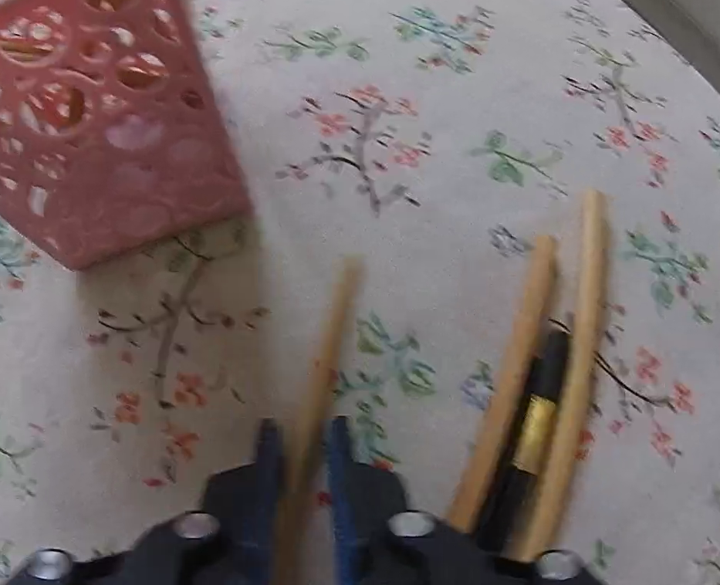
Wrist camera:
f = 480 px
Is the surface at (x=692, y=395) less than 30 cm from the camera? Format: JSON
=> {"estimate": true}
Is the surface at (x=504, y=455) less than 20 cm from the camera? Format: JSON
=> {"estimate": true}
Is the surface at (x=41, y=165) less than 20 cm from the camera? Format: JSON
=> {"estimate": true}
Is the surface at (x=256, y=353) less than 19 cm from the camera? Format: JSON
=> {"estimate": true}
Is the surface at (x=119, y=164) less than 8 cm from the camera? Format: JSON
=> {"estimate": false}
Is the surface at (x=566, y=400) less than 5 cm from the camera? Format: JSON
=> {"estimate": false}
